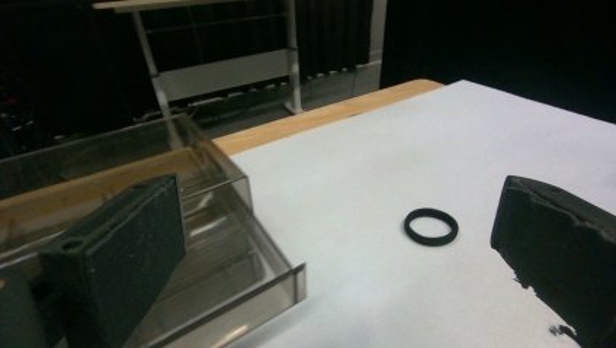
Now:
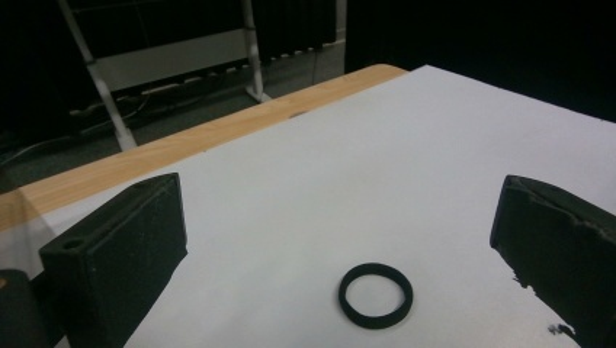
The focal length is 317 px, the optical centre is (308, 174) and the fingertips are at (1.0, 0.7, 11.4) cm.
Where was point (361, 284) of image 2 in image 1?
[418, 221]
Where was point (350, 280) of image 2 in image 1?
[411, 217]
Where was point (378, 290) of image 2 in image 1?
[432, 223]
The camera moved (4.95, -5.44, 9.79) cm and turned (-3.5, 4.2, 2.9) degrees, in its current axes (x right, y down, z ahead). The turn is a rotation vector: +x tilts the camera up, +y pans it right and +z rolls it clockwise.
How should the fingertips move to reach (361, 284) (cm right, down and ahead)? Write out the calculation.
In image 1: (418, 221)
Lens distortion: small
Corrected for the turn = (418, 221) rotated by (3.5, -4.2, -2.9) degrees = (394, 196)
Disparity in y = 196 - 284 = -88 px
Pixels from centre = 196 - 174 = 22 px
Depth = (focal length * move down - pixels from centre * move ahead) / disparity = (317 * (-5.44) - 22 * 9.79) / (-88) = (-1724.48 - 215.38) / (-88) = -1939.86 / (-88) = 22.0 cm
Right of the camera = (x - centre x) * depth / focal length = (361 - 308) * 22.0 / 317 = 3.7 cm
Down from the camera = (y - centre y) * depth / focal length = (284 - 174) * 22.0 / 317 = 7.6 cm
From the fingertips = (right, down, depth) - fingertips = (3.7, 7.6, 22.0) - (1.0, 0.7, 11.4) = (2.7, 6.9, 10.6) cm
Between the fingers? no
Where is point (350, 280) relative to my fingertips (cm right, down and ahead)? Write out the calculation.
In image 1: (411, 217)
Lens distortion: small
Corrected for the turn = (411, 217) rotated by (3.5, -4.2, -2.9) degrees = (387, 192)
Disparity in y = 192 - 280 = -88 px
Pixels from centre = 192 - 174 = 18 px
Depth = (focal length * move down - pixels from centre * move ahead) / disparity = (317 * (-5.44) - 18 * 9.79) / (-88) = (-1724.48 - 176.22) / (-88) = -1900.7 / (-88) = 21.6 cm
Right of the camera = (x - centre x) * depth / focal length = (350 - 308) * 21.6 / 317 = 2.9 cm
Down from the camera = (y - centre y) * depth / focal length = (280 - 174) * 21.6 / 317 = 7.2 cm
From the fingertips = (right, down, depth) - fingertips = (2.9, 7.2, 21.6) - (1.0, 0.7, 11.4) = (1.9, 6.5, 10.2) cm
Between the fingers? no
